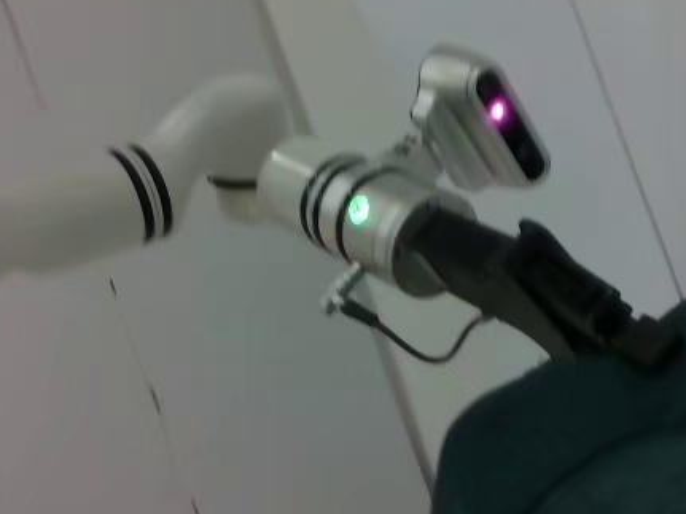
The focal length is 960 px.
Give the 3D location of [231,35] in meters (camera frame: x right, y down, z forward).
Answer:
(-0.178, -0.356, 1.589)

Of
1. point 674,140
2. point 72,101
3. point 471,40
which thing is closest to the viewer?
point 674,140

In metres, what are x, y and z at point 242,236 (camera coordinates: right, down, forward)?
(-0.169, -0.035, 1.648)

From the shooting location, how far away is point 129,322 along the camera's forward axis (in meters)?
1.62

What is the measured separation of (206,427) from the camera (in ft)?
5.46

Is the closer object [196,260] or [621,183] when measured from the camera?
[621,183]

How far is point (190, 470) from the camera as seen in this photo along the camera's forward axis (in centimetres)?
166.3

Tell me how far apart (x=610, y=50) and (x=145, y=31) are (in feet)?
3.32

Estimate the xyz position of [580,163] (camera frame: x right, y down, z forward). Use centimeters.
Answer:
(20.0, -7.9, 80.6)

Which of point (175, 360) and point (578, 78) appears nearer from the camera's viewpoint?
point (578, 78)

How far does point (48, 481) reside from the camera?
1609 millimetres

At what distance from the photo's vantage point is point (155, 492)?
1653 mm

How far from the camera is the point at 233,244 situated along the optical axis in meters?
1.65

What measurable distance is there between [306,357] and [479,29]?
35.93 inches

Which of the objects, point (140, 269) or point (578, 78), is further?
point (140, 269)

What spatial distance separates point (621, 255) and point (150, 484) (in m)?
1.09

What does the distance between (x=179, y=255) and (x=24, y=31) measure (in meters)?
0.41

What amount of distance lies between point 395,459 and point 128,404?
0.48 meters

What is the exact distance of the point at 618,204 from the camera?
77.5 cm

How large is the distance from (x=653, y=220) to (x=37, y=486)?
1206 mm

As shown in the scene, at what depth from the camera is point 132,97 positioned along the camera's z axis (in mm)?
1575

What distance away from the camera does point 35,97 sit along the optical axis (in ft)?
5.07

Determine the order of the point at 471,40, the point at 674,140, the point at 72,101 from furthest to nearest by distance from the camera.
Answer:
the point at 72,101, the point at 471,40, the point at 674,140
